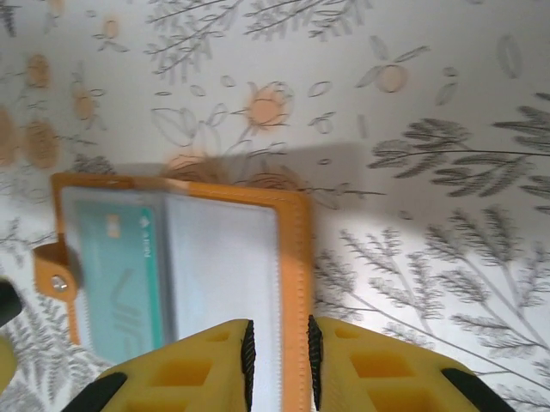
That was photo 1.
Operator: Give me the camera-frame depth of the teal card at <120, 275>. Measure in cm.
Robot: 16.2
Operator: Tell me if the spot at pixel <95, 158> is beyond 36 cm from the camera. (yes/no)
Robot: No.
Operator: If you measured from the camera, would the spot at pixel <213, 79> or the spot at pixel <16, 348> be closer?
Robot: spot at pixel <213, 79>
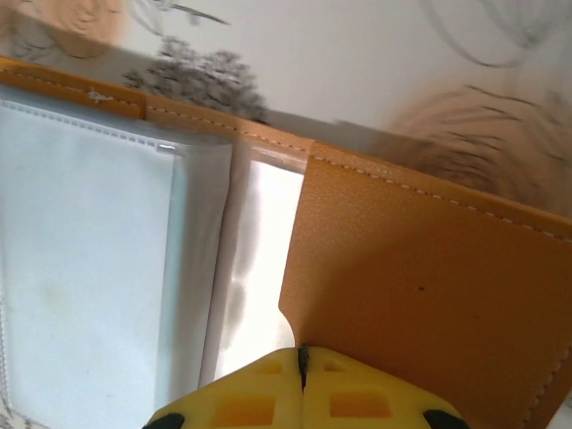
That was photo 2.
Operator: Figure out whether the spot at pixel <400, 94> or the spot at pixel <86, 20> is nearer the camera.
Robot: spot at pixel <400, 94>
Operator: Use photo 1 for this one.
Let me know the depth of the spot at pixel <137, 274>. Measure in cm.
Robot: 15.7
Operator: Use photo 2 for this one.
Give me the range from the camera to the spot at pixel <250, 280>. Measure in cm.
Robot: 9.6
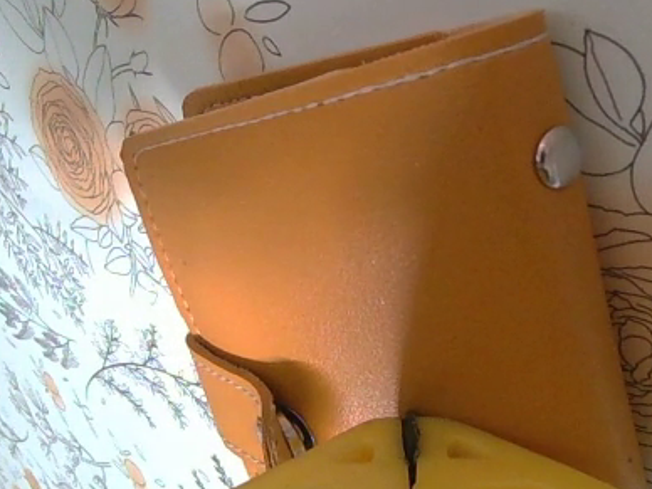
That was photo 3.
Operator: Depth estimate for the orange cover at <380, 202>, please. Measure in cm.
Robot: 7.8
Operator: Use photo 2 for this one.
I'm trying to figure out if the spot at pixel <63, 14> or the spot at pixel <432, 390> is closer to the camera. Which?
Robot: spot at pixel <432, 390>
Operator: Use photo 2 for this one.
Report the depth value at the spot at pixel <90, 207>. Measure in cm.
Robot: 8.7
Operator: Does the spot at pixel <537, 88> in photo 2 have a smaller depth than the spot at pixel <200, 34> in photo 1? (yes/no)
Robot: Yes.
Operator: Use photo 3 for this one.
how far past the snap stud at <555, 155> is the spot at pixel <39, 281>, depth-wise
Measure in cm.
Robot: 17.1
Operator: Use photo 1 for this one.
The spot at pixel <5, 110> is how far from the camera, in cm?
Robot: 19.7
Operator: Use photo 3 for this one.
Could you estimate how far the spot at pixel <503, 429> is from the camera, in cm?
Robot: 8.2
